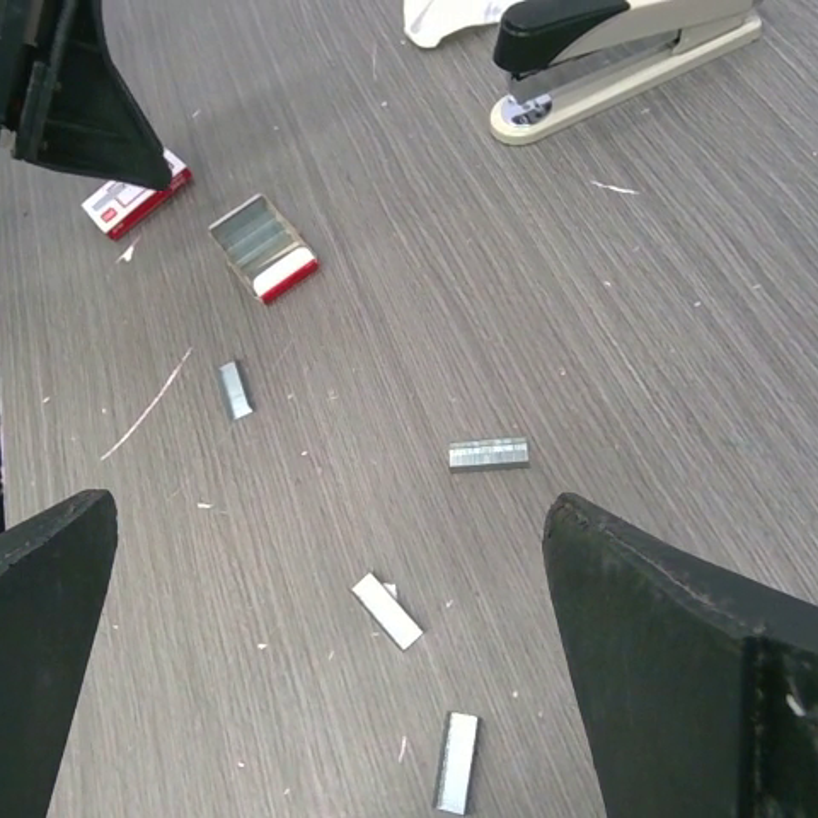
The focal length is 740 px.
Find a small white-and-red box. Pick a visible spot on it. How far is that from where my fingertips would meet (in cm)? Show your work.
Where the fingertips would meet: pixel (323, 507), depth ~ 14.9 cm
Small white-and-red box: pixel (270, 254), depth ~ 43.5 cm
Forward = object depth - fingertip depth = 43.5 - 14.9 = 28.6 cm
Right of the fingertips ~ -3.8 cm
Down from the fingertips ~ -11.4 cm
Distance = sqrt(forward**2 + right**2 + down**2) = sqrt(28.6**2 + (-3.8)**2 + (-11.4)**2) = 31.0 cm
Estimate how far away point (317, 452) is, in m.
0.367
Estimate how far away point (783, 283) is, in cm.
33.9
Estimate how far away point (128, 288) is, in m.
0.457
